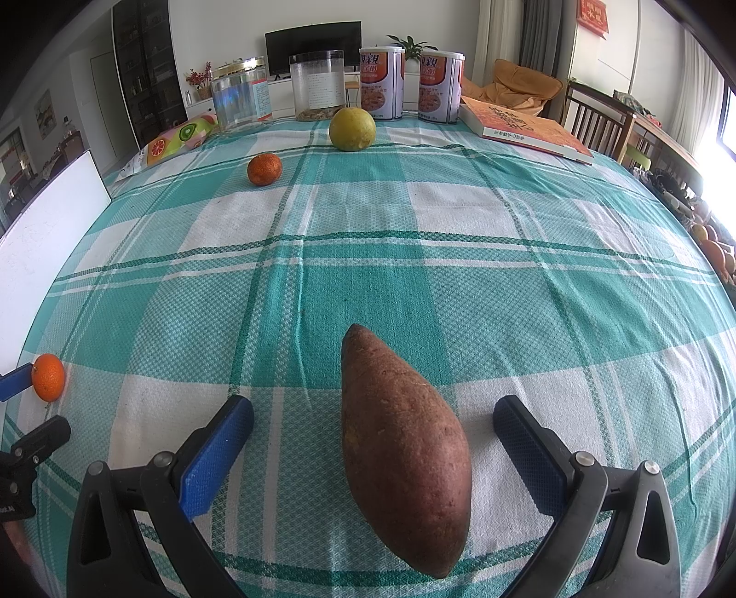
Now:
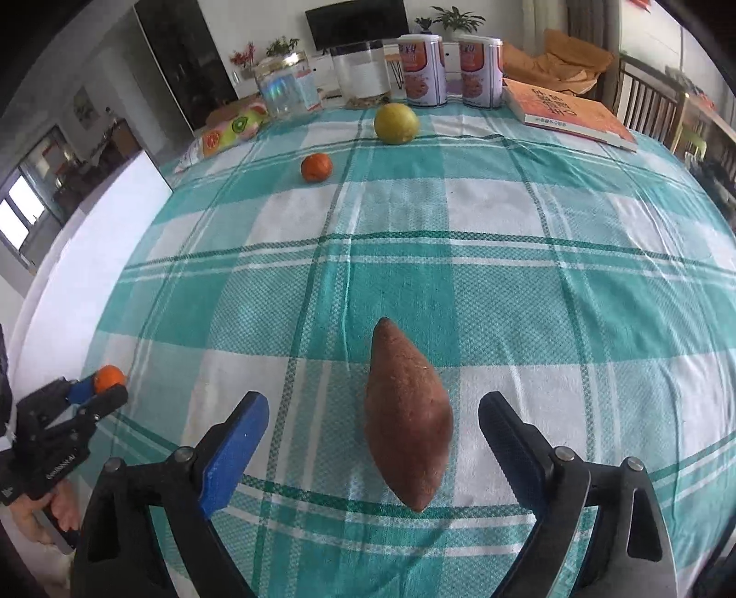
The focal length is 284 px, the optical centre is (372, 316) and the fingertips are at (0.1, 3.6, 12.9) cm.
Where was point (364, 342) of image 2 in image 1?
[326, 361]
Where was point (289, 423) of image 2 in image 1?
[235, 473]
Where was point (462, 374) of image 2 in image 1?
[457, 393]
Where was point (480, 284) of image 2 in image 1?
[461, 287]
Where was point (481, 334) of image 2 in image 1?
[472, 343]
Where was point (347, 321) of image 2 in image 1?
[302, 336]
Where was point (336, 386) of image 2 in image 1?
[293, 421]
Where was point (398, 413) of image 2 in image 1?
[402, 450]
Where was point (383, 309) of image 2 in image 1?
[347, 319]
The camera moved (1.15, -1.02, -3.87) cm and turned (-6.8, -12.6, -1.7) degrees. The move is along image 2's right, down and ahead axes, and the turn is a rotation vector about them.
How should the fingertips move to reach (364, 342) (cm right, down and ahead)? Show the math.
Match in image 1: (326, 361)
Lens distortion: small
With the camera's turn undone = (326, 361) rotated by (6.8, 12.6, 1.7) degrees = (388, 326)
Parallax in x = 388 - 364 = 24 px
Pixels from centre = 388 - 372 = 16 px
Depth = (focal length · move right - pixels from centre · move ahead) / parallax = (284 · 1.15 - 16 · (-3.87)) / 24 = (326.6 - (-61.92)) / 24 = 388.52 / 24 = 16.2 cm
Right of the camera = (x - centre x) · depth / focal length = (364 - 372) · 16.2 / 284 = -0.5 cm
Down from the camera = (y - centre y) · depth / focal length = (342 - 316) · 16.2 / 284 = 1.5 cm
From the fingertips = (right, down, depth) - fingertips = (-0.5, 1.5, 16.2) - (0.1, 3.6, 12.9) = (-0.6, -2.1, 3.3) cm
If I closed now, would that point be between the fingertips? no
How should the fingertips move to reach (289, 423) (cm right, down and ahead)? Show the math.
Match in image 1: (235, 473)
Lens distortion: too large to triangulate
Depth ≈ 14.6 cm
Right of the camera ≈ -4.6 cm
Down from the camera ≈ 6.0 cm
From the fingertips = (right, down, depth) - fingertips = (-4.6, 6.0, 14.6) - (0.1, 3.6, 12.9) = (-4.7, 2.4, 1.7) cm
If I closed now, would that point be between the fingertips? no
